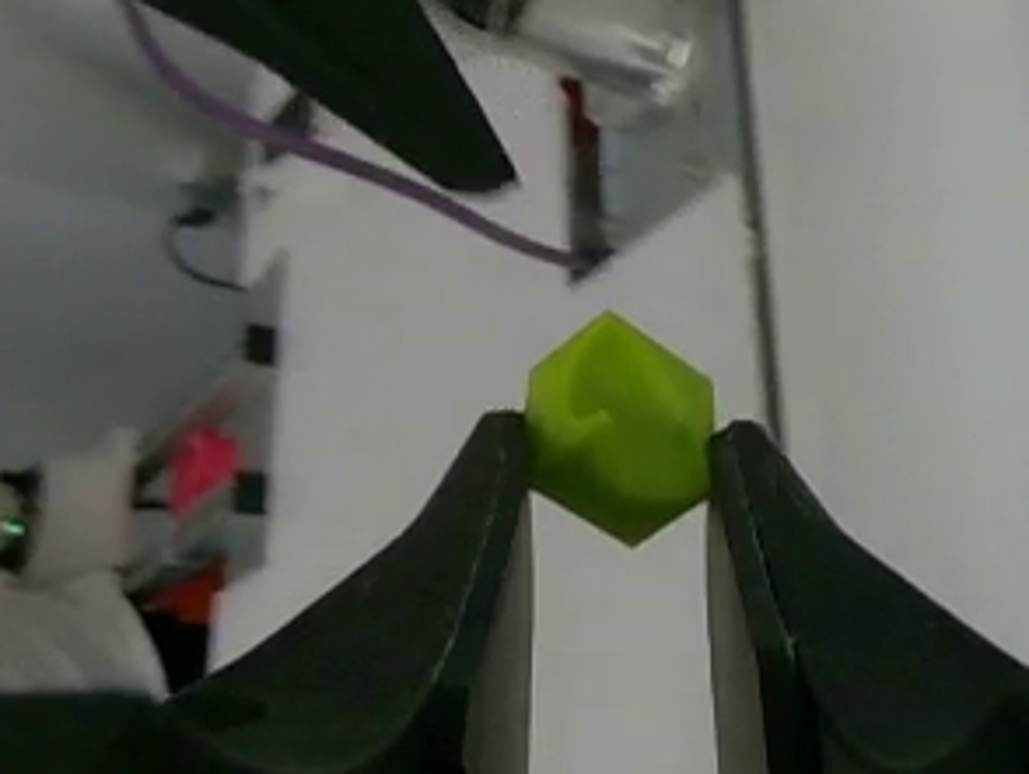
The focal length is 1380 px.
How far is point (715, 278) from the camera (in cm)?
55.1
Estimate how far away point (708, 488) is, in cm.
14.0
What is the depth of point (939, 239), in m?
0.459
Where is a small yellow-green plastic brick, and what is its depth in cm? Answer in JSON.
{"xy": [614, 404], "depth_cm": 13.9}
